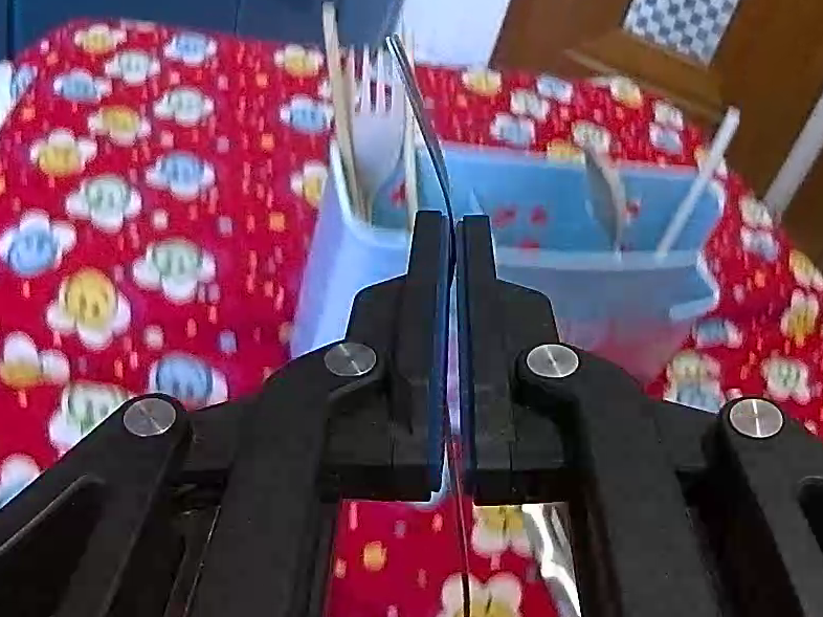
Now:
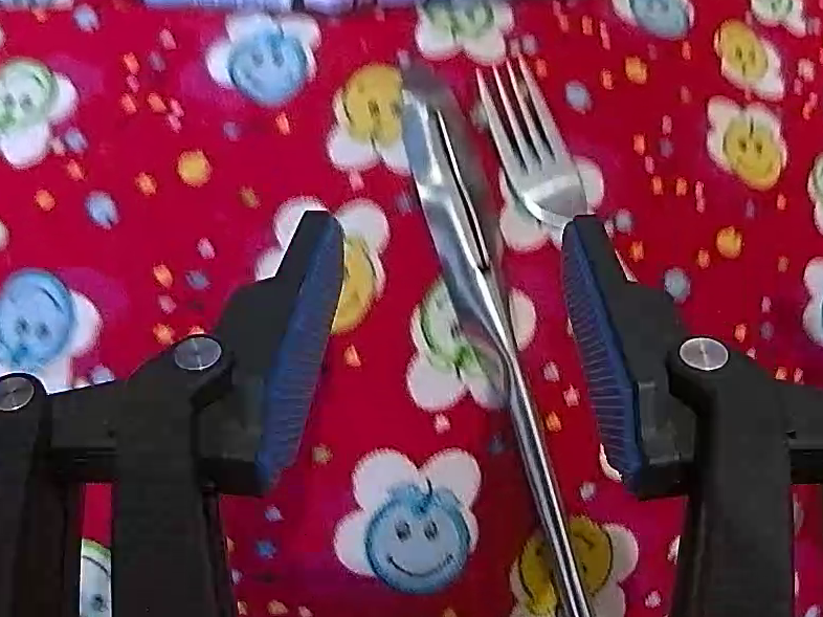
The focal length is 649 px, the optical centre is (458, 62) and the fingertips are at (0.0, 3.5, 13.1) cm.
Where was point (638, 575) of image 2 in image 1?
out of view
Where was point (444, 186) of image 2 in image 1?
[558, 563]
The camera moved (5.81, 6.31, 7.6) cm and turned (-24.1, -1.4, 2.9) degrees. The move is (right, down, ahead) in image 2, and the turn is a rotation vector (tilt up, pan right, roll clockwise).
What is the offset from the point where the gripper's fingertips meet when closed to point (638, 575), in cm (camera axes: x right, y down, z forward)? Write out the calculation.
Match in image 1: out of view, so can't triangulate
Estimated depth: about 12.7 cm
Right of the camera: about 4.8 cm
Down from the camera: about 13.6 cm
Offset = (right, down, depth) - fingertips = (4.8, 13.6, 12.7) - (0.0, 3.5, 13.1) = (4.8, 10.1, -0.4) cm
Would the fingertips close on that exact spot? no
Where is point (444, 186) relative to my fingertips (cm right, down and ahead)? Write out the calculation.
Match in image 1: (558, 563)
Lens distortion: too large to triangulate
Estimated depth: about 17.6 cm
Right of the camera = (x - centre x) * depth / focal length = (444 - 458) * 17.6 / 649 = -0.4 cm
Down from the camera = (y - centre y) * depth / focal length = (186 - 62) * 17.6 / 649 = 3.4 cm
Offset = (right, down, depth) - fingertips = (-0.4, 3.4, 17.6) - (0.0, 3.5, 13.1) = (-0.4, -0.1, 4.5) cm
Would the fingertips close on that exact spot? no
